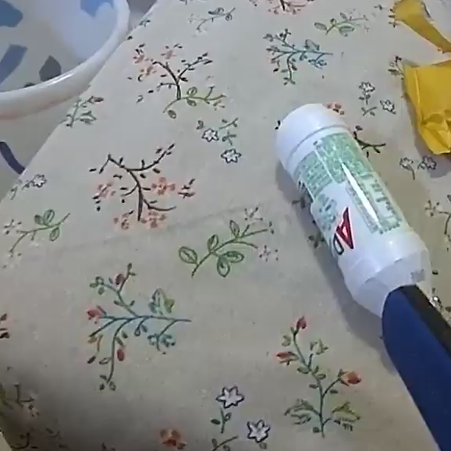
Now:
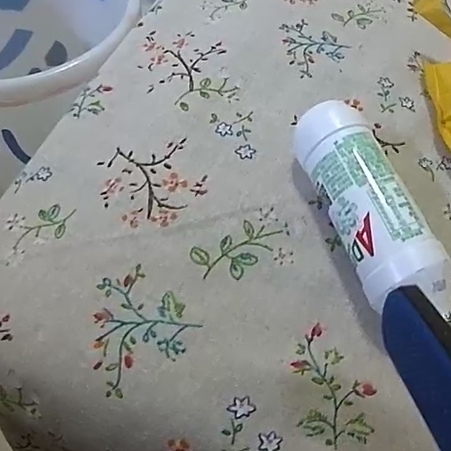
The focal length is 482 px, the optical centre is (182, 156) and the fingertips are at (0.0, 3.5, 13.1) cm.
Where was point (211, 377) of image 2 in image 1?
[201, 369]
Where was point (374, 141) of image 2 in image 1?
[353, 142]
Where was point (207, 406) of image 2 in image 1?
[197, 397]
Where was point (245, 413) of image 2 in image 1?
[233, 402]
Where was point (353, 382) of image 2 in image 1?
[338, 372]
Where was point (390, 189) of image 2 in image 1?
[368, 185]
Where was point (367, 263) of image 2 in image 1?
[348, 256]
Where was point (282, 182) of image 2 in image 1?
[266, 183]
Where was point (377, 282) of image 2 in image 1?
[358, 274]
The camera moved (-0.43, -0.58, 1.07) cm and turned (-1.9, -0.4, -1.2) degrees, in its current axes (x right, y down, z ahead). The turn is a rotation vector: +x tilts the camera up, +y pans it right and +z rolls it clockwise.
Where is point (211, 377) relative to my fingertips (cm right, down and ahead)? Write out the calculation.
In image 1: (201, 369)
Lens distortion: too large to triangulate
Depth ≈ 17.2 cm
Right of the camera ≈ 1.2 cm
Down from the camera ≈ 8.5 cm
From the fingertips = (right, down, depth) − fingertips = (1.2, 8.5, 17.2) − (0.0, 3.5, 13.1) = (1.2, 5.0, 4.1) cm
Between the fingers? no
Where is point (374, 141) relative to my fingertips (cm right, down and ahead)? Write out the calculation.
In image 1: (353, 142)
Lens distortion: too large to triangulate
Depth ≈ 19.8 cm
Right of the camera ≈ 8.4 cm
Down from the camera ≈ -0.7 cm
From the fingertips = (right, down, depth) − fingertips = (8.4, -0.7, 19.8) − (0.0, 3.5, 13.1) = (8.4, -4.2, 6.7) cm
Between the fingers? no
